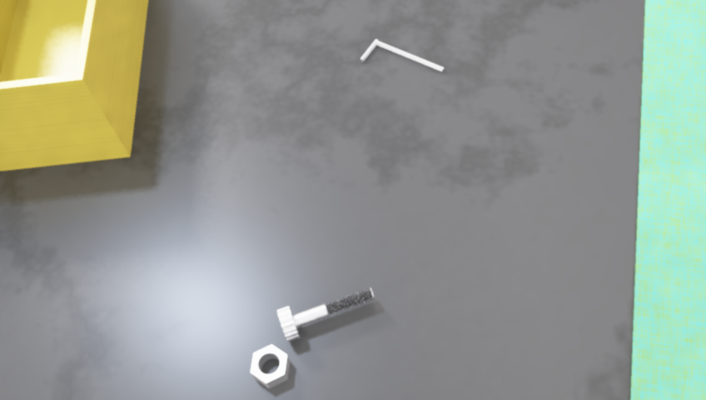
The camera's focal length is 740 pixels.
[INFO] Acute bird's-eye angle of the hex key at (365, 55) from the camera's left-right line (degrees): 33°
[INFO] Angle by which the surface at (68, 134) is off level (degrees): 90°
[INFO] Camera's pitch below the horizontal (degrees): 58°
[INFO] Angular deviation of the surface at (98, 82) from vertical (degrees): 0°
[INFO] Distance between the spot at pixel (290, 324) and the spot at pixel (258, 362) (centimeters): 2.8 centimeters
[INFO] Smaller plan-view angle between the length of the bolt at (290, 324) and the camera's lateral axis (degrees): 19°
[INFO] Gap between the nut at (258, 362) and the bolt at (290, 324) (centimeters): 0.7 centimeters
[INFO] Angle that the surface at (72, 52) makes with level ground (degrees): 0°
